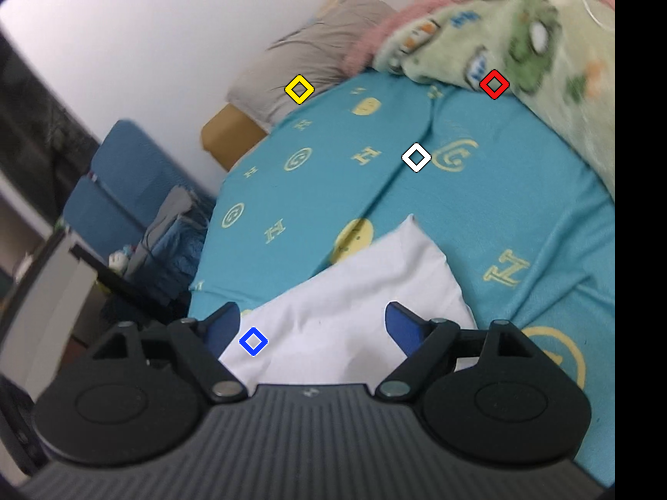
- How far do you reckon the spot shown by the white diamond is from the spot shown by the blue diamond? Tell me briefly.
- Roughly 0.335 metres.
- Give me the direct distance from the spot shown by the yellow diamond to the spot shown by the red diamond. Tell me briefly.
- Just about 0.656 metres.
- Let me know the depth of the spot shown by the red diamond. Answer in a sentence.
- I'd estimate 0.332 metres.
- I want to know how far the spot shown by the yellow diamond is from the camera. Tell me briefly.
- About 0.847 metres.
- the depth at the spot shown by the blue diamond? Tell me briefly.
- Around 0.278 metres.
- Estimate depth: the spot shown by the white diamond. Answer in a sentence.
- It's 0.397 metres away.
